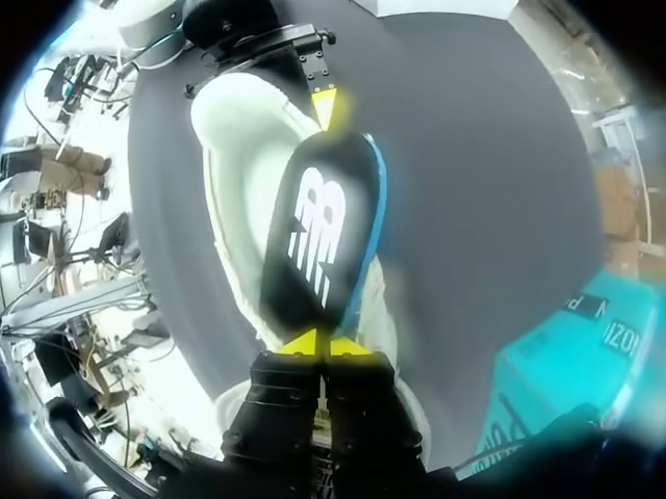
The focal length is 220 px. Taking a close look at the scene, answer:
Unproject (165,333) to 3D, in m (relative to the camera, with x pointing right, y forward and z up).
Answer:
(-0.731, 0.757, -0.377)

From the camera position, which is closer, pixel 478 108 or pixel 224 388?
pixel 478 108

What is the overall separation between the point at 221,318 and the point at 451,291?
239 mm

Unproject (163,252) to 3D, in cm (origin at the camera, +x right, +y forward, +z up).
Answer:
(-20.0, 21.8, -0.2)

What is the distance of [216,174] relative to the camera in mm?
121

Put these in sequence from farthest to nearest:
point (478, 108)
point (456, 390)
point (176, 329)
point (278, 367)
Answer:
1. point (176, 329)
2. point (456, 390)
3. point (478, 108)
4. point (278, 367)

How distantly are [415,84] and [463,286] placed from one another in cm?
20.3

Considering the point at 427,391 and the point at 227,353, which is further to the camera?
the point at 227,353

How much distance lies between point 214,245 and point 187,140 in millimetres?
133

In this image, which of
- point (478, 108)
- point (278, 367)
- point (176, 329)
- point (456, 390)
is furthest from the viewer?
point (176, 329)

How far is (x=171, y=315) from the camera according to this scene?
23.0 centimetres

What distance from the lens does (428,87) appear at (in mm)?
156

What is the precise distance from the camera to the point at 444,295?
0.181 meters

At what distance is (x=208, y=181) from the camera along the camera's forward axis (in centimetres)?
12.1

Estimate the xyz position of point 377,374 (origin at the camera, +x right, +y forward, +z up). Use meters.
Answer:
(0.020, 0.075, -0.049)

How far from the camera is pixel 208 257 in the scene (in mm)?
208

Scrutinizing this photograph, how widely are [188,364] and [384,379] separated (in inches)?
11.63

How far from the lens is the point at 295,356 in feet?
0.284

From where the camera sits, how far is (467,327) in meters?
0.181

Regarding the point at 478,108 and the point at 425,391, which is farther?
the point at 425,391

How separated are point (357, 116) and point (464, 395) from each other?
1.106ft

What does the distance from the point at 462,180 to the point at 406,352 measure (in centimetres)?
17.5

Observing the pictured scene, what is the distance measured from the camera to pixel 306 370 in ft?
0.250
